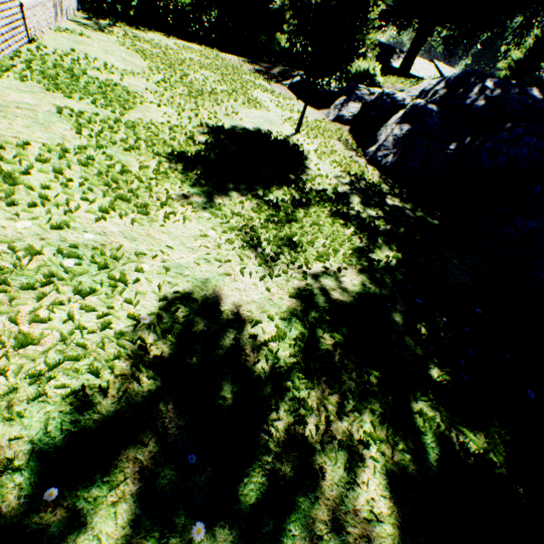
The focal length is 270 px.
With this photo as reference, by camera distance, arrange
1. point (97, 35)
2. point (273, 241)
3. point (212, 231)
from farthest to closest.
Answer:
1. point (97, 35)
2. point (273, 241)
3. point (212, 231)

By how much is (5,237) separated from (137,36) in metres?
14.8

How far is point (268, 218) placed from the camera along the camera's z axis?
4266 millimetres

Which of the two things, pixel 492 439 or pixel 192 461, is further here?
pixel 492 439

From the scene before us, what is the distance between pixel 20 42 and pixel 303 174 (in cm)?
751

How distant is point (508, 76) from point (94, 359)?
265 ft

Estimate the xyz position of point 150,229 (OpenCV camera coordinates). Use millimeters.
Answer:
(-1449, -510, 3230)

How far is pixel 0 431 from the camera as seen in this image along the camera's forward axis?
152 cm

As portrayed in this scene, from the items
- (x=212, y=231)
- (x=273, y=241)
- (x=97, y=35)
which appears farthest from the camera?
(x=97, y=35)

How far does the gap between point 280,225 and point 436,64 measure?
7034 centimetres

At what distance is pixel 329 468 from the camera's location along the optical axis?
204 centimetres

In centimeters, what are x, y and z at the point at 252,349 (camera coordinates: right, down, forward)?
(-18, 73, 255)

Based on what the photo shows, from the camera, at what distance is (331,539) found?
1.75 meters

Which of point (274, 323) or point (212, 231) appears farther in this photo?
point (212, 231)

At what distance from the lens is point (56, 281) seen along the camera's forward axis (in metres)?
2.23

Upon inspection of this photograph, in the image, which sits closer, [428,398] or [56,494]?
[56,494]

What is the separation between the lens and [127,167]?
3877mm

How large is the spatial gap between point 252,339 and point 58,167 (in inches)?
126

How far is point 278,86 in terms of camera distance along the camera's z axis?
14039 mm

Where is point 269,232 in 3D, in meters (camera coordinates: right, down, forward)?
(-0.03, -0.58, 4.02)

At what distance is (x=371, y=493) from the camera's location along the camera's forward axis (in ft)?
6.57

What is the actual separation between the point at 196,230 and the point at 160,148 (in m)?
2.43

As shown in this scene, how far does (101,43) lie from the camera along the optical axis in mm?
9258
